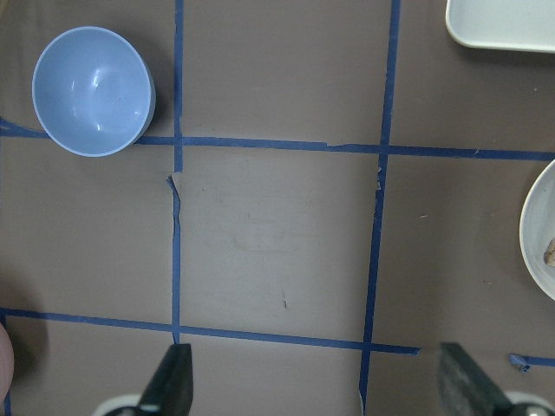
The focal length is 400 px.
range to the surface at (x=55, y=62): 44 centimetres.
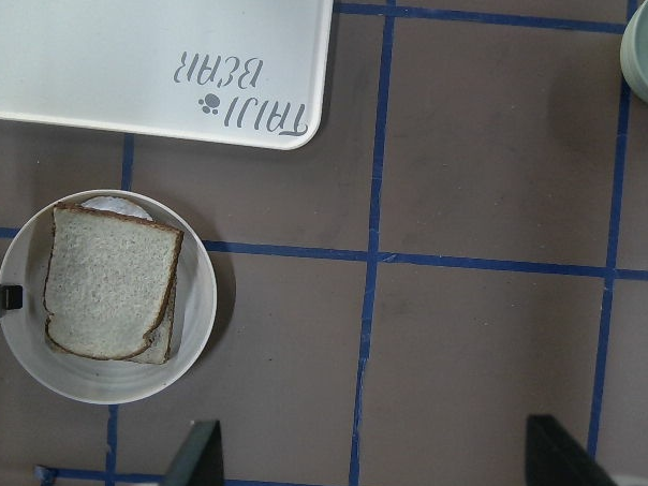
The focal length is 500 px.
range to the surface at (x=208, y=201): 49 centimetres.
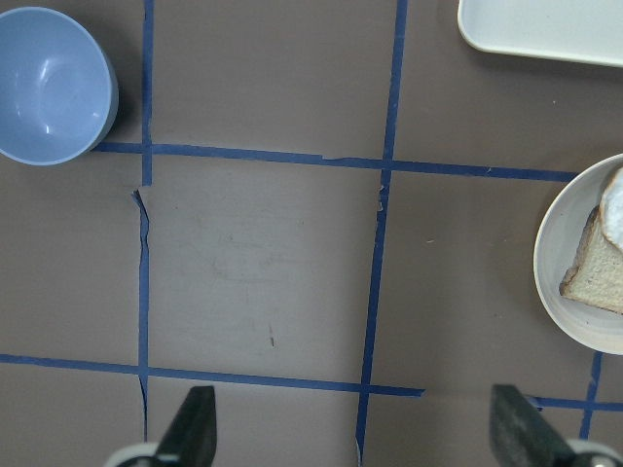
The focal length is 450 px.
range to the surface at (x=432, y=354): 48 centimetres.
